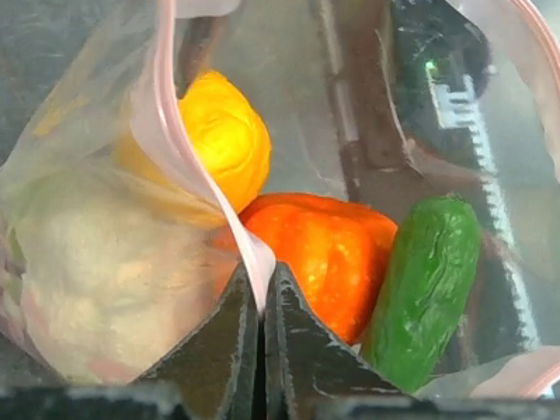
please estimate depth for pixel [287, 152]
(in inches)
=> Approx. 19.0 in.
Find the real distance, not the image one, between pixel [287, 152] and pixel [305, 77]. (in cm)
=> Approx. 6.7 cm.
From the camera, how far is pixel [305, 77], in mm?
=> Approx. 500 mm.
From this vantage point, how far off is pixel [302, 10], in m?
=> Approx. 0.511 m.
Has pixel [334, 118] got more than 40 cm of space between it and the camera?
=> Yes.
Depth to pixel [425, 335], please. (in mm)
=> Approx. 207 mm.
